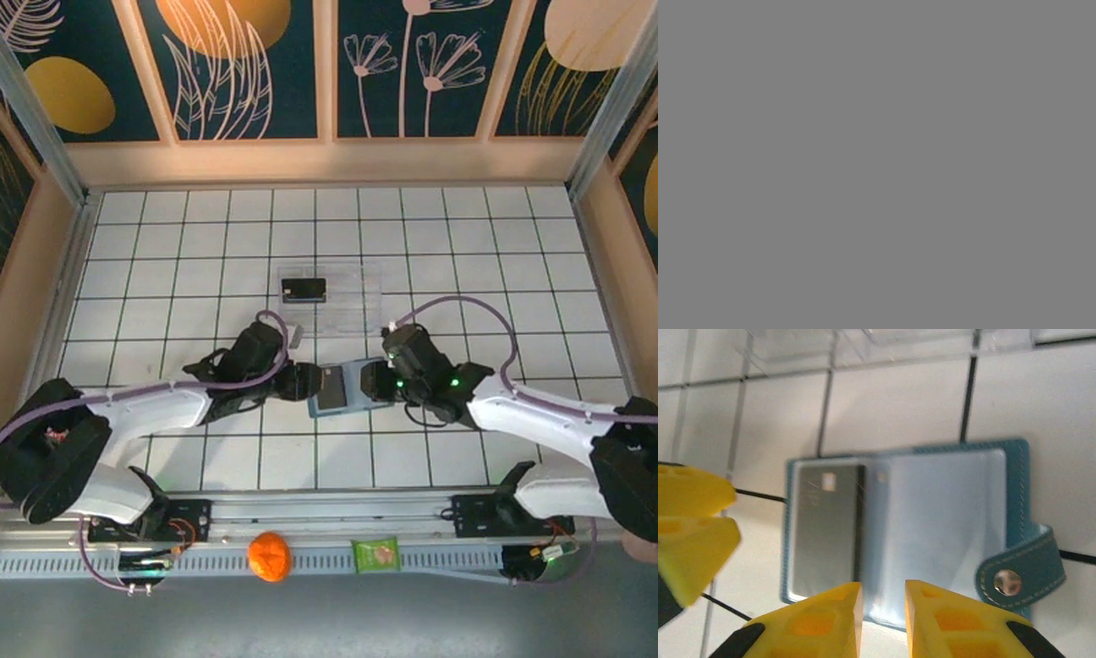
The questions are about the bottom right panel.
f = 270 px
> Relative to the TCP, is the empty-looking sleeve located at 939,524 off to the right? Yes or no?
yes
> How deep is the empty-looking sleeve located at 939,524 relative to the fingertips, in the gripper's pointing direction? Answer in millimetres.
about 53 mm
